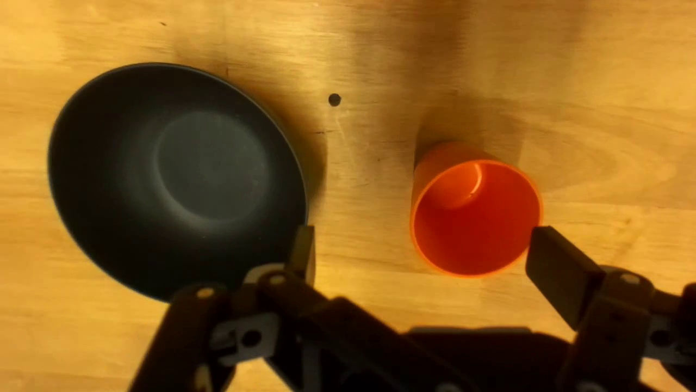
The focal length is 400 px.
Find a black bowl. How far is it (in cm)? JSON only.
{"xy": [206, 164], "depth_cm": 32.4}
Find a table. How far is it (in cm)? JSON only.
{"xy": [359, 218], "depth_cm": 33.9}
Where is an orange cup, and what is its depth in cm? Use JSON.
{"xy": [475, 218], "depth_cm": 29.0}
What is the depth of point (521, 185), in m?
0.240
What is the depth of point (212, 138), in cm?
31.6
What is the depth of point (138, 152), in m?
0.317
